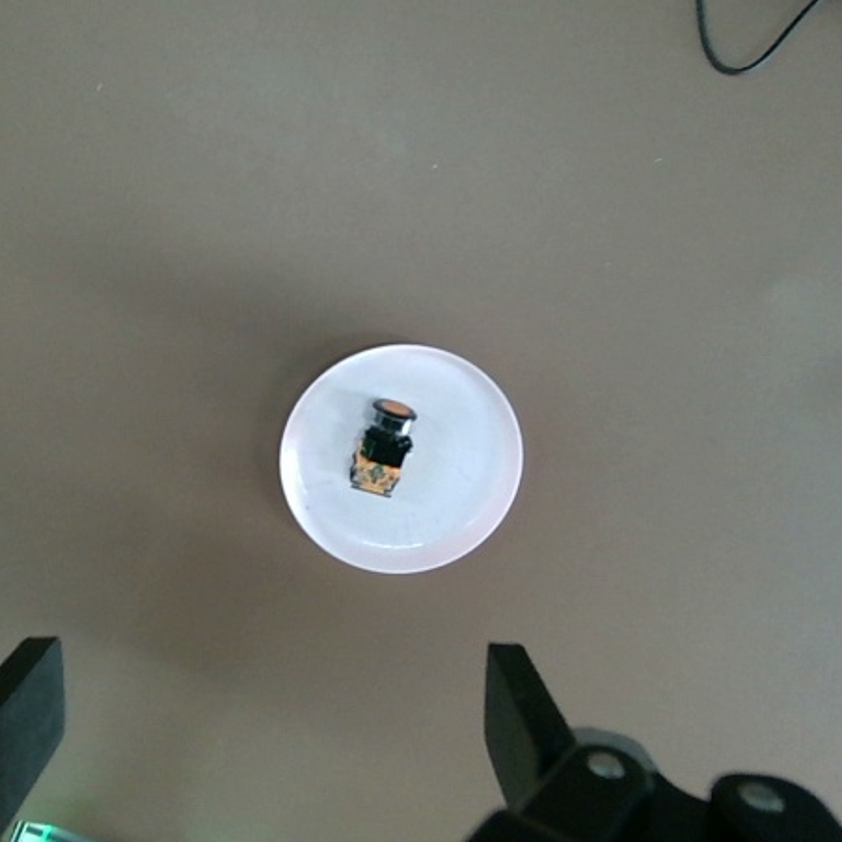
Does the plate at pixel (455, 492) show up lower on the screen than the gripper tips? No
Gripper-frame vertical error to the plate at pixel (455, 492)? Down by 2.5 inches
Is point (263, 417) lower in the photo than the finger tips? No
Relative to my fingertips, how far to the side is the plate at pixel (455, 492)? Right by 4.6 inches
